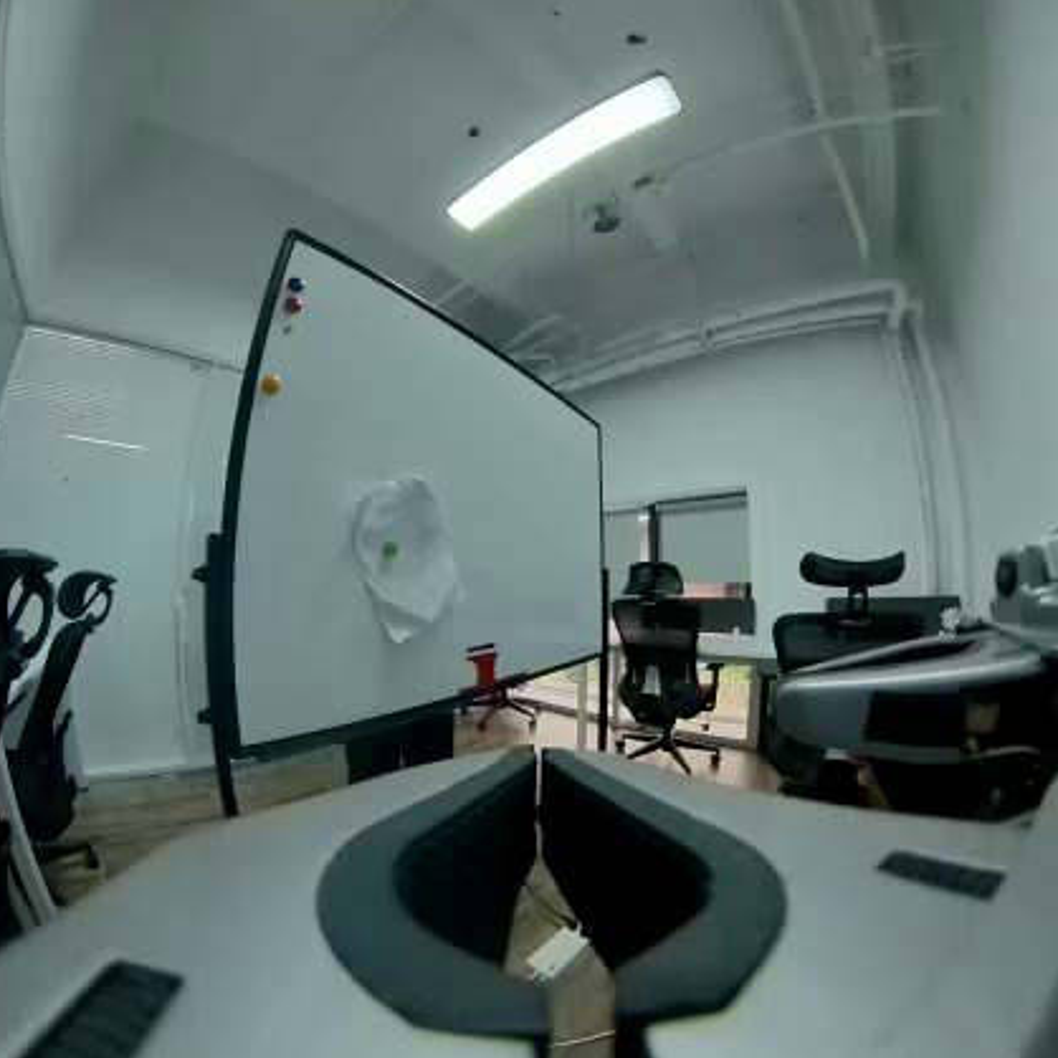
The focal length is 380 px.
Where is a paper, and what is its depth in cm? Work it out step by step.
Pixel: (401, 542)
Endpoints: (384, 483), (427, 624)
Span in the image = √((427 − 384)² + (624 − 483)²) = 147 px
Physical span ≈ 28.5 cm
Distance = focal length × physical span / span in the image = 380 × 28.5 / 147 = 73.7 cm
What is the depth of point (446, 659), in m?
0.79
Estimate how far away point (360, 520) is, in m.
0.64
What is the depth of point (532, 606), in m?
1.04
